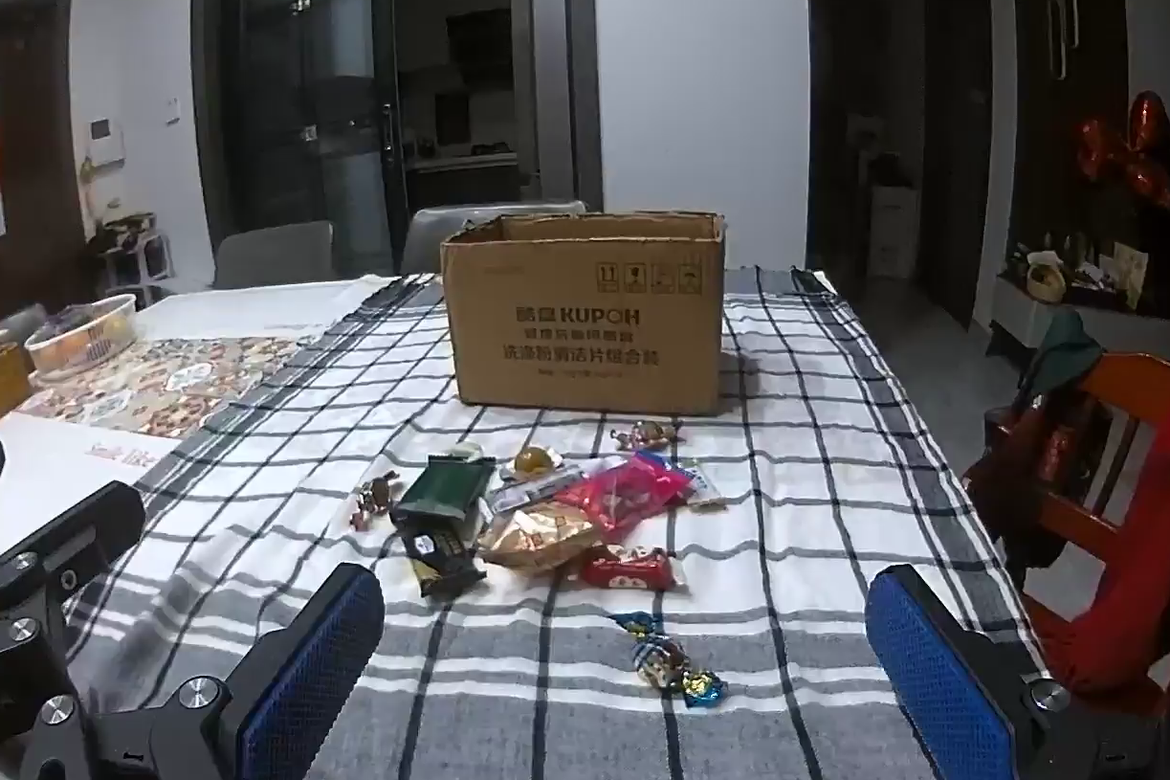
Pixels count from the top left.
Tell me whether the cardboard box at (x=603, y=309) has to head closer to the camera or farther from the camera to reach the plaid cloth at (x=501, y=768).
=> closer
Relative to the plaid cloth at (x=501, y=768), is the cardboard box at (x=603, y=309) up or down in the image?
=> up
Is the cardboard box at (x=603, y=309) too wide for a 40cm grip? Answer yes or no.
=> no
